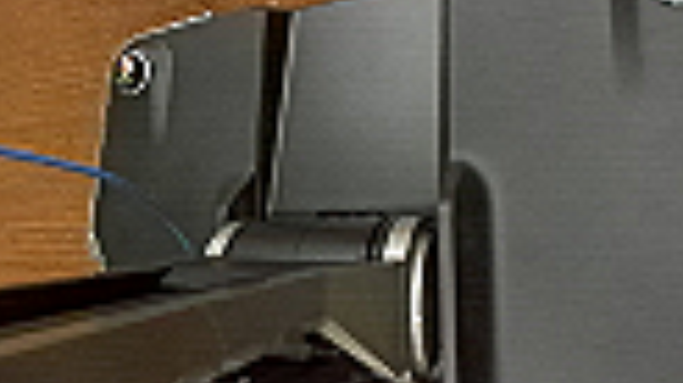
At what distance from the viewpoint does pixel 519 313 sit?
1.272 feet

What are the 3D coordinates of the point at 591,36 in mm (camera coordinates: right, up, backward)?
(195, 122, -398)

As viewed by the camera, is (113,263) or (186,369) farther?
(113,263)

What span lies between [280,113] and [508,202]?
0.250m

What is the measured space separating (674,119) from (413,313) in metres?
0.237

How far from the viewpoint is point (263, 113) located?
510mm

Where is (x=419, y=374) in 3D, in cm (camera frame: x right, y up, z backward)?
(5.3, -12.7, -34.7)

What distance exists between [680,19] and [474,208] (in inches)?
7.89

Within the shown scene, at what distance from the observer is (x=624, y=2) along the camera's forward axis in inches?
15.38

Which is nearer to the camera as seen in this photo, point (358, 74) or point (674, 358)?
point (674, 358)

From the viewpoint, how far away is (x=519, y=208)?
1.302 feet

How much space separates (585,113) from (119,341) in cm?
36.7

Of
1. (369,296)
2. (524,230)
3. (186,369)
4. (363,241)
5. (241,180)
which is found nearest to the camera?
(186,369)

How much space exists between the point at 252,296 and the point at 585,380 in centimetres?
28.6

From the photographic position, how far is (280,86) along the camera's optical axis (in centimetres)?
53.2

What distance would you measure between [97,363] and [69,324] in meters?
0.014

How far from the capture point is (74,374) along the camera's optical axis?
137 millimetres

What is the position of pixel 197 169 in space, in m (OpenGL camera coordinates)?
(-0.153, 0.024, -0.528)

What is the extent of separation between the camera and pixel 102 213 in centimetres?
57.9

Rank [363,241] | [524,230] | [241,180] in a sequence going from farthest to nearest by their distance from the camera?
1. [241,180]
2. [524,230]
3. [363,241]

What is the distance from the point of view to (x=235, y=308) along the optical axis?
0.199 meters

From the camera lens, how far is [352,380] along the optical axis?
0.308 metres

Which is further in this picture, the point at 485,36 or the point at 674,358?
the point at 485,36
